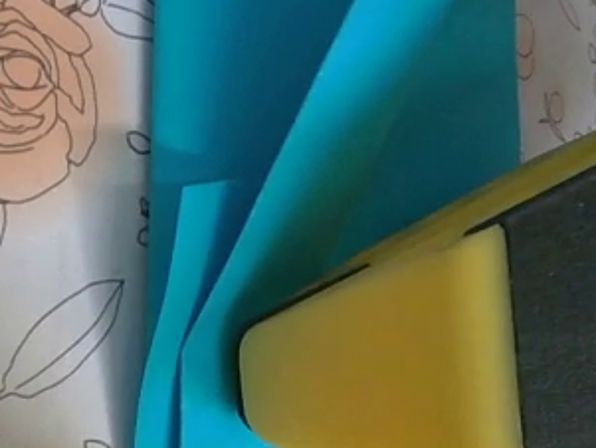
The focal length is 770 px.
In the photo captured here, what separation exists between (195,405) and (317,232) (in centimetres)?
3.2

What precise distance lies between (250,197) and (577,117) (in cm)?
11.2

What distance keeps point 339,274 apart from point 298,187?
0.046 feet

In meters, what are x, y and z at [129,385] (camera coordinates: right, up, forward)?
(-0.022, -0.021, 0.099)

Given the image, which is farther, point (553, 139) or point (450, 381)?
point (553, 139)

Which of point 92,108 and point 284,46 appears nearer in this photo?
point 92,108

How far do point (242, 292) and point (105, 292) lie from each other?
1.9 centimetres

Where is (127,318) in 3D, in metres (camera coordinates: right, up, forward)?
(-0.022, -0.012, 0.099)

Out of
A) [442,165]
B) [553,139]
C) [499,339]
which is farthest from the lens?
[553,139]

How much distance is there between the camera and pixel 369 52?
0.103 m

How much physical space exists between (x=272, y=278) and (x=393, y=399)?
2.9 cm

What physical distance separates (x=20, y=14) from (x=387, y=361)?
5.9 cm

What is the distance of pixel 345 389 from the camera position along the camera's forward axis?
9.2 cm

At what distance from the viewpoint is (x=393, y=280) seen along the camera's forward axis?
0.088 m

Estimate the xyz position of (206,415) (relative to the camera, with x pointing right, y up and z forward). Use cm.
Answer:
(-1.2, -2.6, 10.3)

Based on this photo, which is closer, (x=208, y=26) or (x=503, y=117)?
(x=208, y=26)

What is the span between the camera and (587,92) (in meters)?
0.197

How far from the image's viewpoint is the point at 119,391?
9.8cm

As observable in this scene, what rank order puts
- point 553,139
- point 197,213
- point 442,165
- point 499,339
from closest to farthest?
point 499,339
point 197,213
point 442,165
point 553,139

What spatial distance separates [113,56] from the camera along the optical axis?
0.327ft

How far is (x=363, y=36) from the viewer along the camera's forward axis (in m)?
0.100

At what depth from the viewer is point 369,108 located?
111 millimetres

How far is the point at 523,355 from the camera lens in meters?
0.082
